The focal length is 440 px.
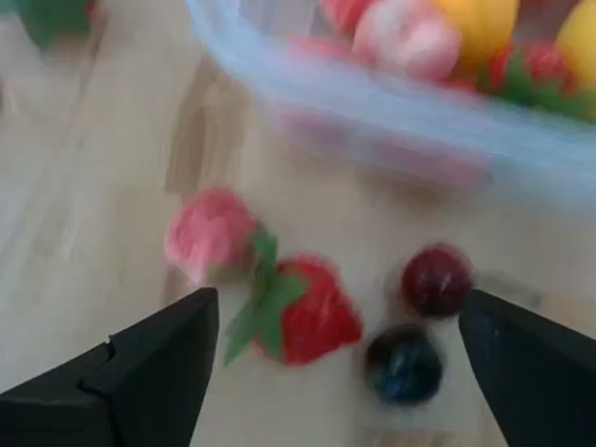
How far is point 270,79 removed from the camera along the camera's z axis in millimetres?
86

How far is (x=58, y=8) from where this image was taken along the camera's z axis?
0.14 m

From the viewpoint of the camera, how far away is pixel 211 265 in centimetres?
12.5

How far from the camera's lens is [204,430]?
5.04 inches

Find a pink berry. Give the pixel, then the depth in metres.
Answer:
[214,234], 0.125 metres

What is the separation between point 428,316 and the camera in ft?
0.44

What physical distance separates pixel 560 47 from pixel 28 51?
0.603ft

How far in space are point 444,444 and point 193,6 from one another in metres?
0.14

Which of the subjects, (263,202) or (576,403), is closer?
(576,403)

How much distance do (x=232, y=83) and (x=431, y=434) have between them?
0.445 feet

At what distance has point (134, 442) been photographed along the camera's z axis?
0.07m

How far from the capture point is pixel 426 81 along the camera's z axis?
0.13 m

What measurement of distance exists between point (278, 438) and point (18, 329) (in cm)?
8.5

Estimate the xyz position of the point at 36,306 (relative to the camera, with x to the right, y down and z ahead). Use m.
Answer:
(-0.079, 0.025, 0.131)

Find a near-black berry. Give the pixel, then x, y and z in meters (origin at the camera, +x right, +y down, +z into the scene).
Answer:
[404, 365], at (0.030, 0.040, 0.120)

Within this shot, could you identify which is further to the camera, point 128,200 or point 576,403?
point 128,200

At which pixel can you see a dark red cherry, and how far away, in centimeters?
(435, 279), 12.9 centimeters

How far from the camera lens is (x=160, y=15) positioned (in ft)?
0.53

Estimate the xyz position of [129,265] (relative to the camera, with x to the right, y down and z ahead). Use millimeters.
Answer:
(-53, 13, 137)

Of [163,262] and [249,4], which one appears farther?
[249,4]
